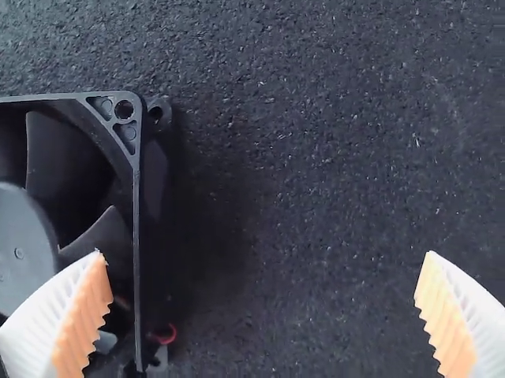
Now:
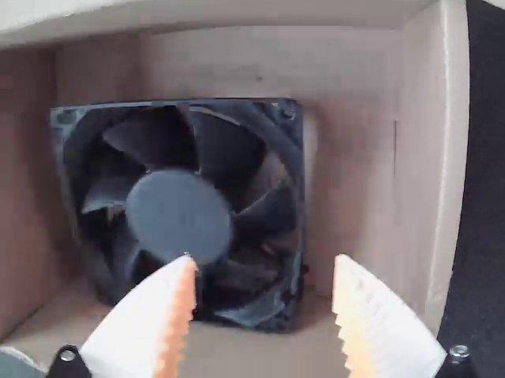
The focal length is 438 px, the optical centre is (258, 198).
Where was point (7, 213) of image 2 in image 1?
out of view
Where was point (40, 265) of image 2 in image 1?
out of view
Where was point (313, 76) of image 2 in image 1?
out of view
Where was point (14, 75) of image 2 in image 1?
out of view
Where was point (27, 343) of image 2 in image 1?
out of view
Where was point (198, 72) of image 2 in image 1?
out of view
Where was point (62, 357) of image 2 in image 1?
on the gripper
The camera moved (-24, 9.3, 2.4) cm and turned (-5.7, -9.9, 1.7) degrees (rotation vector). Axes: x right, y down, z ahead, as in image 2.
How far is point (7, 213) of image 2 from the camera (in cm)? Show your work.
Match in image 1: out of view, so can't triangulate
Estimated depth ≈ 15.7 cm
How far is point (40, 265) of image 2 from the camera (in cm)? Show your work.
Match in image 1: out of view, so can't triangulate
Estimated depth ≈ 18.2 cm
